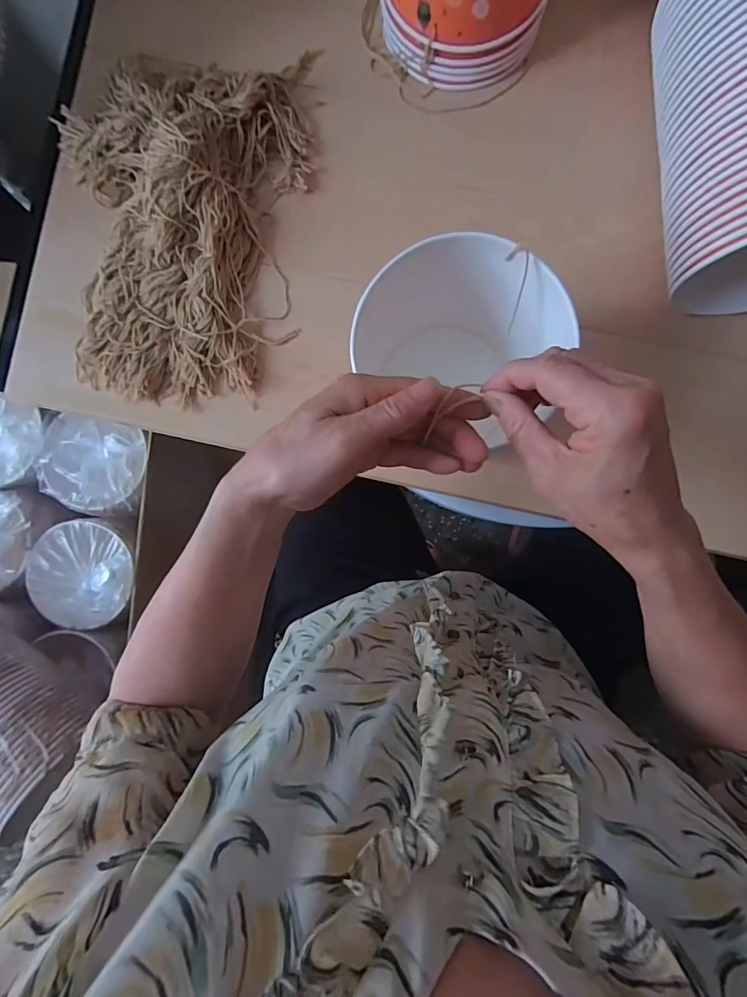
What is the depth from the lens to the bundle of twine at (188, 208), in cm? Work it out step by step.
Opposite edges: (188, 63), (188, 407)
Physical span across the line of sight ≈ 34.7 cm
Span in pixels = 407 - 63 = 344 px
Focal length ≈ 450 px
Distance = focal length · physical span / span in pixels = 450 · 34.7 / 344 = 45.4 cm
